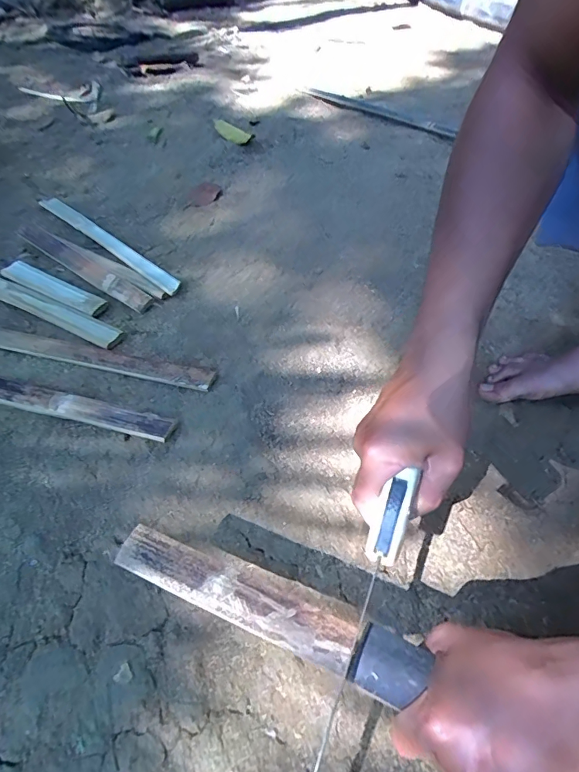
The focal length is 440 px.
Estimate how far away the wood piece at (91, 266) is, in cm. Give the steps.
Opposite edges: (26, 226), (149, 307)
Actual size ≈ 24.6 cm
Size in pixels = sqrt((149 - 26)^2 + (307 - 226)^2) = 147 px
Distance = focal length * actual size / size in pixels = 440 * 24.6 / 147 = 73.6 cm
